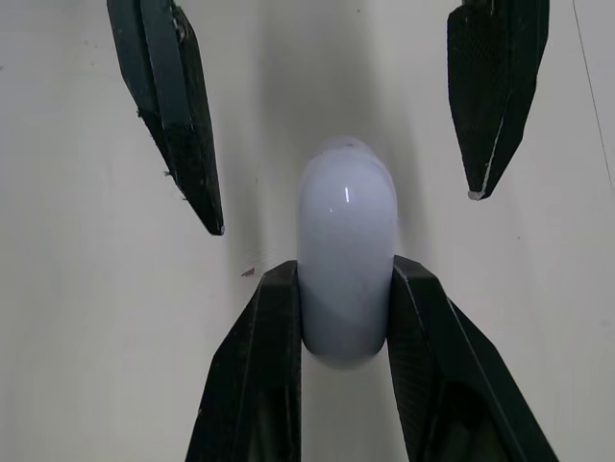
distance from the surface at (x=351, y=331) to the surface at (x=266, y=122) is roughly 148 millimeters
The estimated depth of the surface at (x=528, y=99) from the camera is 90 millimeters.
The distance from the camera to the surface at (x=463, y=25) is 102 millimeters.
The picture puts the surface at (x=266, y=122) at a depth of 199 millimeters.
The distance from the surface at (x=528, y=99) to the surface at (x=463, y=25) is 30 millimeters.
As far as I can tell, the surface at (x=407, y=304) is 72 millimeters from the camera.
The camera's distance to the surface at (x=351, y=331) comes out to 78 millimeters.
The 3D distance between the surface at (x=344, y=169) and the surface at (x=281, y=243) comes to 115 millimeters.
